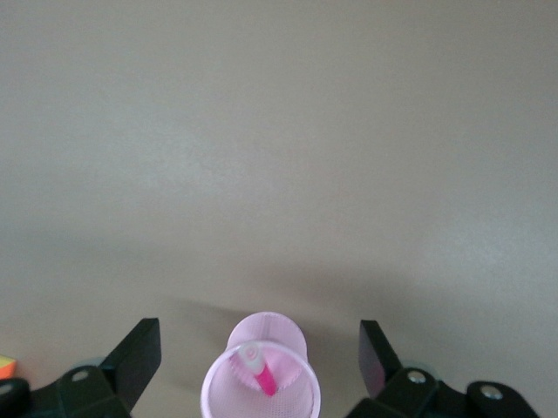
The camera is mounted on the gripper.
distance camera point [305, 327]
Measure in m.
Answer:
0.351 meters
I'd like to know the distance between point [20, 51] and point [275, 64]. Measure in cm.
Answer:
27.6 centimeters
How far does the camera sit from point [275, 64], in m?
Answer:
0.359 meters
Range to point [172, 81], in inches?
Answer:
14.2 inches
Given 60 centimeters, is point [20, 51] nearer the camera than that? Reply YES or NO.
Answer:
YES
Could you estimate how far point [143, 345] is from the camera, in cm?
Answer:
13.2 centimeters
